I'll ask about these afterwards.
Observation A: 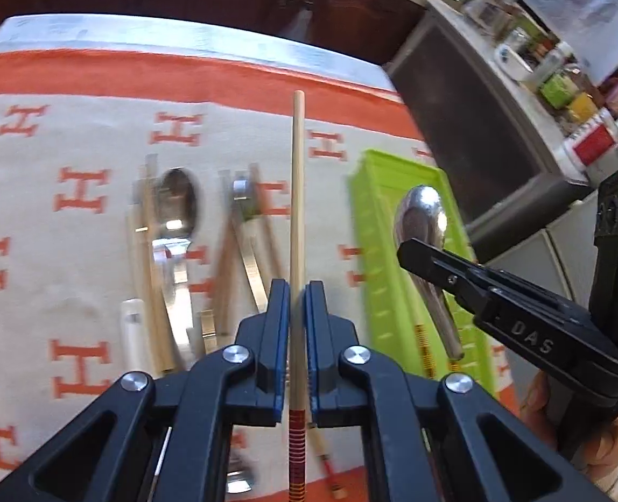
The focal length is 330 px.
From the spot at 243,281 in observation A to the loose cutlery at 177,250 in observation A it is 6.0 cm.
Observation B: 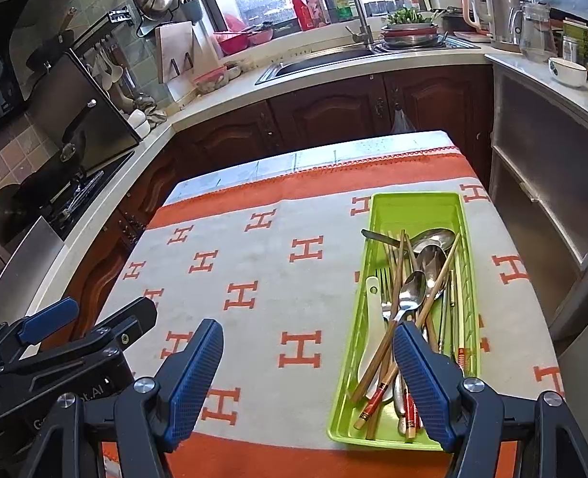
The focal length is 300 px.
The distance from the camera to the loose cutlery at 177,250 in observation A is 25.2 cm.
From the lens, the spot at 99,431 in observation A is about 5.2 cm away.
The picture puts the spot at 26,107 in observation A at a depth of 22.4 cm.
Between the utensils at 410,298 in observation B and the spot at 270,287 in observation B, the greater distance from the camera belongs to the spot at 270,287 in observation B.
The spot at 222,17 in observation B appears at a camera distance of 118.3 cm.
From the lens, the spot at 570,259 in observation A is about 54.0 cm away.
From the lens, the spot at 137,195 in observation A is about 25.5 cm away.
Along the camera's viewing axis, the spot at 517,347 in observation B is 22.0 cm out.
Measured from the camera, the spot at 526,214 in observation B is 70.3 cm away.
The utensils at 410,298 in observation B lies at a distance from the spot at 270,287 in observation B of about 18.4 cm.
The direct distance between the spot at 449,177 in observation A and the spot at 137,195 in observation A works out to 76.0 cm.
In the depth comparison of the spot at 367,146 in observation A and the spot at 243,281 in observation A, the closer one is the spot at 243,281 in observation A.
